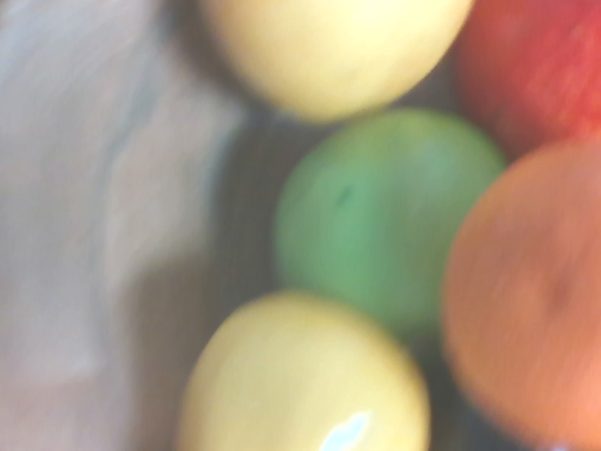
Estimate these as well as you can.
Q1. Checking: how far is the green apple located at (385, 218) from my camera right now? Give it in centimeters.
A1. The camera is 25.6cm from the green apple located at (385, 218).

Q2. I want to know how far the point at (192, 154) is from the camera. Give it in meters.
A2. The point at (192, 154) sits about 0.297m away.

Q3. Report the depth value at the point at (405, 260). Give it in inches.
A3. Its depth is about 10.0in.

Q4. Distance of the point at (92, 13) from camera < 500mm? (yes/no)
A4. Yes

